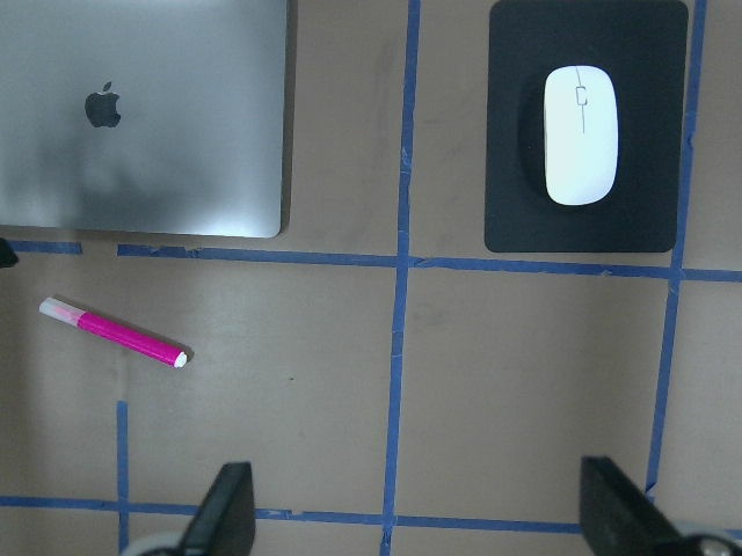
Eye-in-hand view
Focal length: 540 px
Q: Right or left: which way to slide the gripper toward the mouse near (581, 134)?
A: The mouse near (581, 134)? right.
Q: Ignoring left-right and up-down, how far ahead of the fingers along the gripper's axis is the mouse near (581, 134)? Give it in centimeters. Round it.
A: 29 cm.
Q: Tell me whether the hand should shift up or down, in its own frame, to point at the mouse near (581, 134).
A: Move the gripper up.
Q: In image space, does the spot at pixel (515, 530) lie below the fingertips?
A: Yes.
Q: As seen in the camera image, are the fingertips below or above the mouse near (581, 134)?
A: The fingertips appear below the mouse near (581, 134) in the camera image.
